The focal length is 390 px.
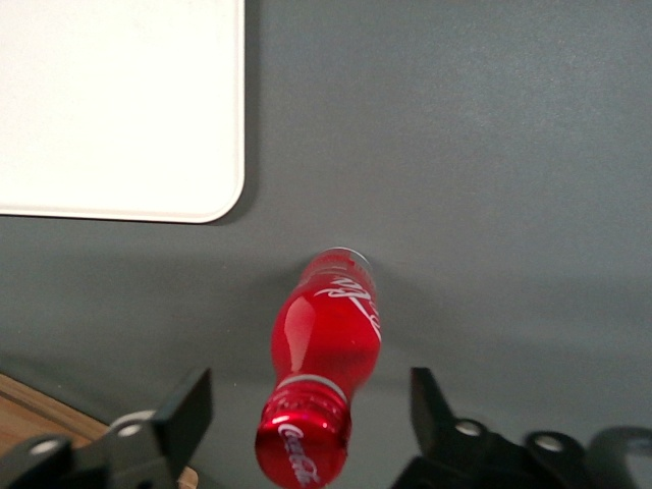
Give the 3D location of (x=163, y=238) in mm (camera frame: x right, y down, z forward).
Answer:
(-125, -5, 293)

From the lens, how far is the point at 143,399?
314 mm

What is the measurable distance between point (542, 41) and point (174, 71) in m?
0.250

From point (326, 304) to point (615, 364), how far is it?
9.82 inches

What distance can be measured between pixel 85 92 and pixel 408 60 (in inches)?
9.01

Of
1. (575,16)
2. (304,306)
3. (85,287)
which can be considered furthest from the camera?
(85,287)

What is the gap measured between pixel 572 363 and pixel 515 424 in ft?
0.208

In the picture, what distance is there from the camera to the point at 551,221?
276 millimetres

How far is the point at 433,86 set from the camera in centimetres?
26.6

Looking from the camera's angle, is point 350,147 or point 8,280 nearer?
point 350,147

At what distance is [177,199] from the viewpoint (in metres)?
0.286

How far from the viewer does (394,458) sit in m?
0.311

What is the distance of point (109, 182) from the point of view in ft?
0.942

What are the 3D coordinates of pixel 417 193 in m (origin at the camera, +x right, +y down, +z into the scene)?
(0.061, -0.037, 0.278)

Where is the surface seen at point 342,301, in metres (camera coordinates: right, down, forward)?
(0.006, 0.026, 0.183)

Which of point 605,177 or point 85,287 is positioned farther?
point 85,287

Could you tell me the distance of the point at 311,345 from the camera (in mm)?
157

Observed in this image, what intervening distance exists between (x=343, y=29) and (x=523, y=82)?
4.96 inches

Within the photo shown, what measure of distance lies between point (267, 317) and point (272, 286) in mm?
24

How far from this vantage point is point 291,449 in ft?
0.376

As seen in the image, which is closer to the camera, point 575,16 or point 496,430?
point 575,16

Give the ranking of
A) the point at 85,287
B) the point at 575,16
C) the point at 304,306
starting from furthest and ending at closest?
1. the point at 85,287
2. the point at 575,16
3. the point at 304,306

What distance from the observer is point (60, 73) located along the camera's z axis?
10.89 inches
